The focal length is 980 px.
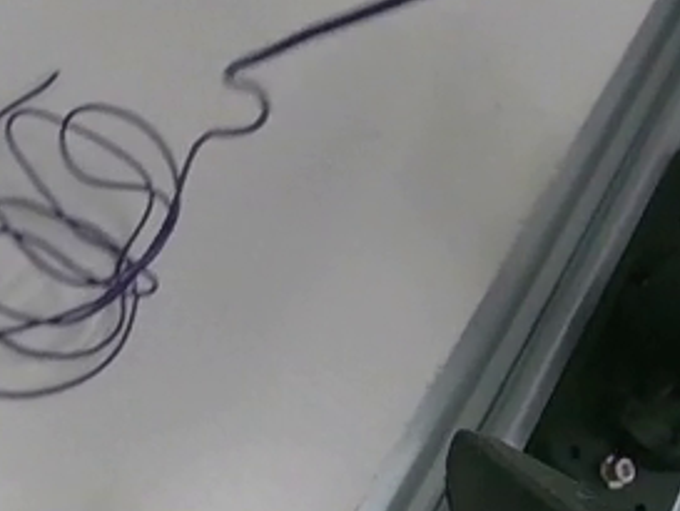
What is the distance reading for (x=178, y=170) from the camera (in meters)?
0.38

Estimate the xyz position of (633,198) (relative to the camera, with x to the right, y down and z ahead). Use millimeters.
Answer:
(138, -26, 503)

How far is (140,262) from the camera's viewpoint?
35.8 cm

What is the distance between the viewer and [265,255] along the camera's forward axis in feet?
1.27

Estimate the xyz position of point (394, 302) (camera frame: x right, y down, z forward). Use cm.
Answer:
(2.1, 2.0, 41.3)

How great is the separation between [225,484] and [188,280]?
0.254 ft

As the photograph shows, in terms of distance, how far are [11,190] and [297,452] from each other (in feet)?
0.47

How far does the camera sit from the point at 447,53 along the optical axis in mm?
472

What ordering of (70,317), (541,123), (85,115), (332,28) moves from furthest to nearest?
(541,123)
(332,28)
(85,115)
(70,317)

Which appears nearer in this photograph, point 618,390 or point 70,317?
point 70,317

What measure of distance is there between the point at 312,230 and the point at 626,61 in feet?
0.73

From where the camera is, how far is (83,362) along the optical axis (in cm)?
33.4

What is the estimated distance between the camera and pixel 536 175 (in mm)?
479

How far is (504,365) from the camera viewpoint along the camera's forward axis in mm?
435

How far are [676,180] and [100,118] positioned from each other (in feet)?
0.96

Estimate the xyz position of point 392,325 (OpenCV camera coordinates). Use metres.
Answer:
(0.020, 0.029, 0.409)

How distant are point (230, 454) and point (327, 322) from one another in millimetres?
70

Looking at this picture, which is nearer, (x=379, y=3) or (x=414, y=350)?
(x=414, y=350)

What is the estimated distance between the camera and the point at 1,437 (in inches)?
12.24

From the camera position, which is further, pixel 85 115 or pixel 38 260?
pixel 85 115

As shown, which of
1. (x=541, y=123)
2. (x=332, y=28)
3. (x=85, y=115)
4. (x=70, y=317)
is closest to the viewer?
(x=70, y=317)

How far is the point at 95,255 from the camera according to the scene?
1.148ft

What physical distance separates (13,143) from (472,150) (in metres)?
0.21
